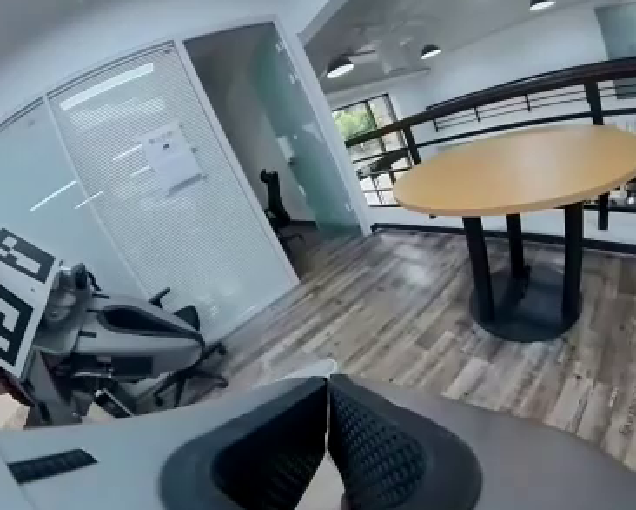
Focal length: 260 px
Between the surface at (294,225) and the surface at (275,251), which is further from where the shot was taken?
surface at (294,225)

Does the camera see the surface at (428,366) at a greater distance than the surface at (294,68)?
nope

How distant is the surface at (294,225) from the surface at (428,366) in m? A rough figure will do.
3.4

Estimate how far the surface at (200,286) lies from the surface at (103,150) in the physical scene. [m] A rough figure will do.
1.3

How far back from the lens is the surface at (412,42) in m? A rough figure will do.
4.6

